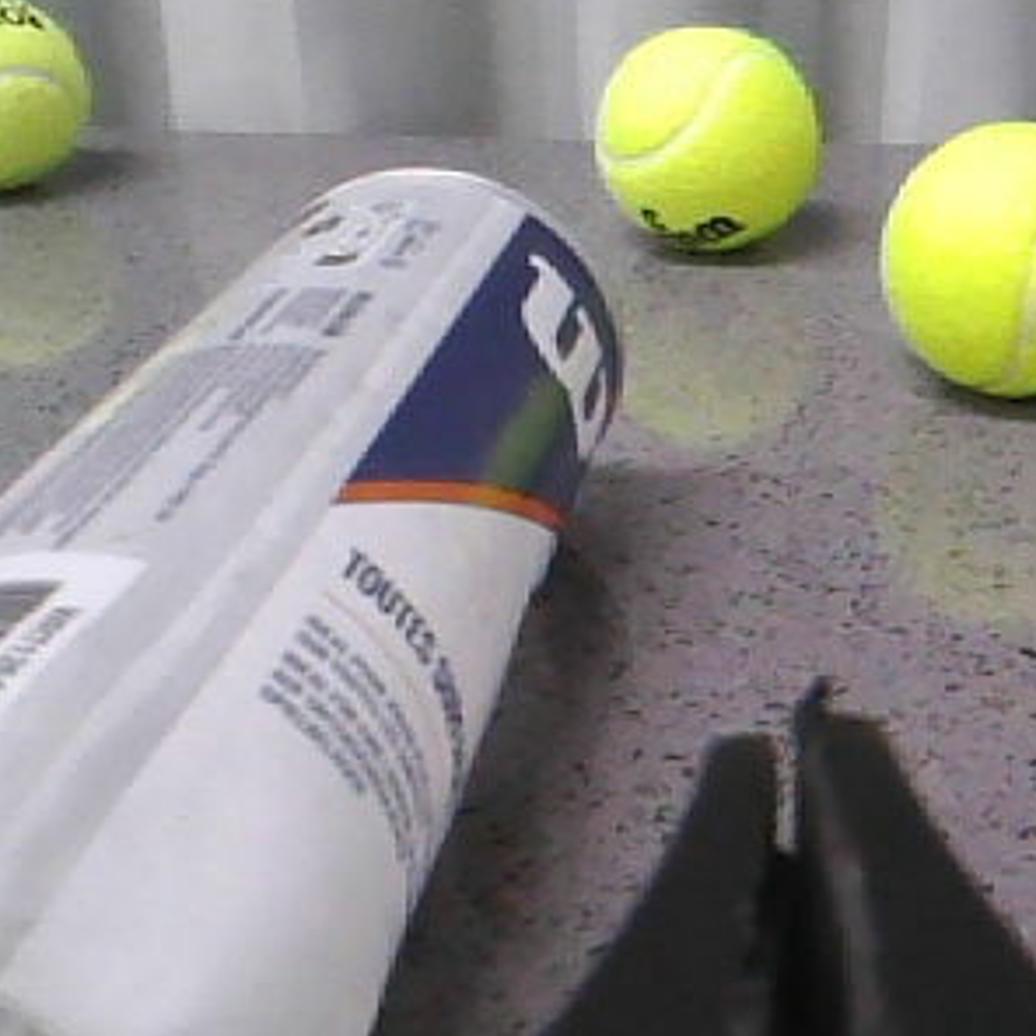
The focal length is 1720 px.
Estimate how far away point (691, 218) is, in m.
0.505
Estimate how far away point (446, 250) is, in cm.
29.8
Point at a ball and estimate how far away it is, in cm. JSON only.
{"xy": [1023, 264], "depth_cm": 38.7}
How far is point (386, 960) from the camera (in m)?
0.189
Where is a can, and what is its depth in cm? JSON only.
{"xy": [33, 904], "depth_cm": 15.3}
